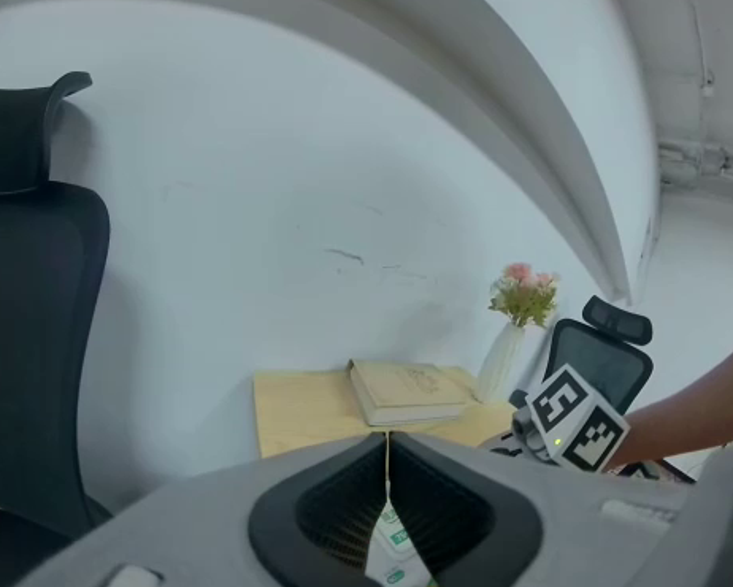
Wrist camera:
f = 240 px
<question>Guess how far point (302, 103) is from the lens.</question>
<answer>34.2 centimeters</answer>
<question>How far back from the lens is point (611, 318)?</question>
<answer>81.4 centimeters</answer>
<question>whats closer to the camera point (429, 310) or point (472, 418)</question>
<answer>point (472, 418)</answer>
